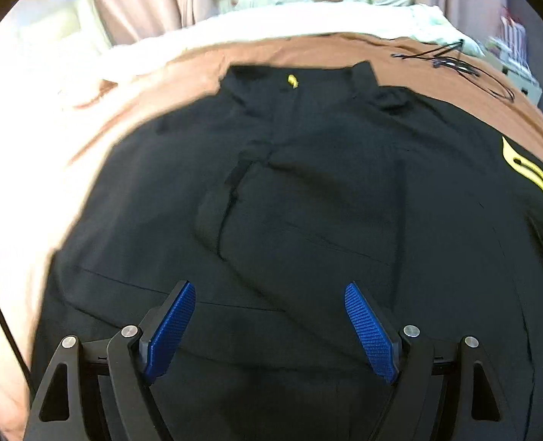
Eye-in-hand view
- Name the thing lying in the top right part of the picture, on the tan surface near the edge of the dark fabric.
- A thin black cord
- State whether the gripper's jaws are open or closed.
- Open
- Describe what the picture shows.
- A dark piece of fabric, possibly clothing, is spread over a tan surface, with a black and blue two-fingered gripper in the foreground.
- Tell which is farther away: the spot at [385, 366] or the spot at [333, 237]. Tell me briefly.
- The spot at [333, 237] is further.
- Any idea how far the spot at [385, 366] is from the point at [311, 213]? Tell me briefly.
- ~4.7 inches
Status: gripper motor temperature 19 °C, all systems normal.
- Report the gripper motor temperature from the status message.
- The gripper motor temperature is 19 °C.
